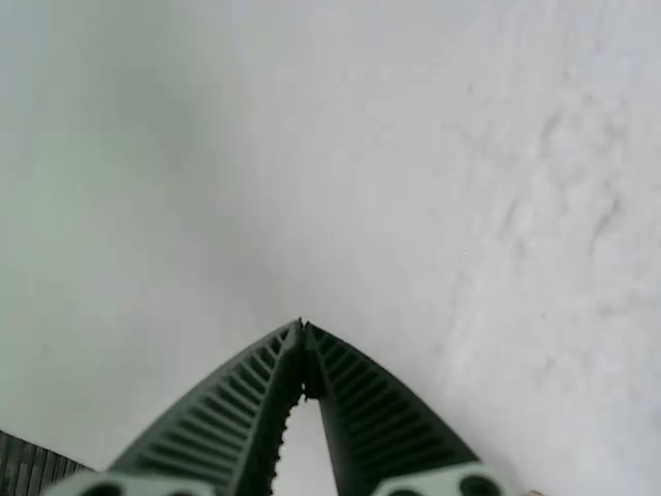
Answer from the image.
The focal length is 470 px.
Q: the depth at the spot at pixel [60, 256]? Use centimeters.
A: 30.8 cm
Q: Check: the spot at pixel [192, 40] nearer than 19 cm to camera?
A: No
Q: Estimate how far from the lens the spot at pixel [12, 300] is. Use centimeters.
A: 31.7 cm
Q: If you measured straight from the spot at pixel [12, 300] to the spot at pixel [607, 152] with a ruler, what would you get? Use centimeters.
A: 37.6 cm
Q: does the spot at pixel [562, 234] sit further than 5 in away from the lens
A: Yes
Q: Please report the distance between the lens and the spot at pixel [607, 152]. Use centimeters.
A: 24.1 cm
